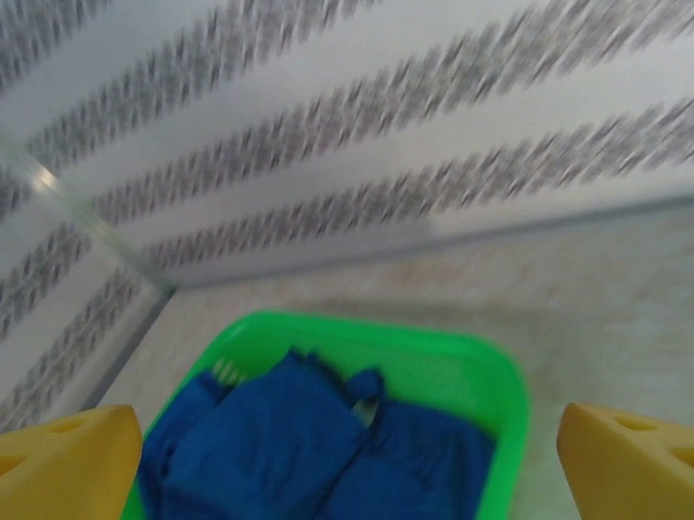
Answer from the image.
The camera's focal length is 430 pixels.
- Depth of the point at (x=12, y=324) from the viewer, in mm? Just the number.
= 721
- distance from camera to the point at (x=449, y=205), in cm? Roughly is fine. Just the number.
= 57
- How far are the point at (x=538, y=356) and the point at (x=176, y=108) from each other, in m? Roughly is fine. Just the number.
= 0.55
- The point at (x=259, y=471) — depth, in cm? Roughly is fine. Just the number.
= 39
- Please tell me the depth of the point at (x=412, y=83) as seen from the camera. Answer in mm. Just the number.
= 466
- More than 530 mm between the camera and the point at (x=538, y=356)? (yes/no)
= no
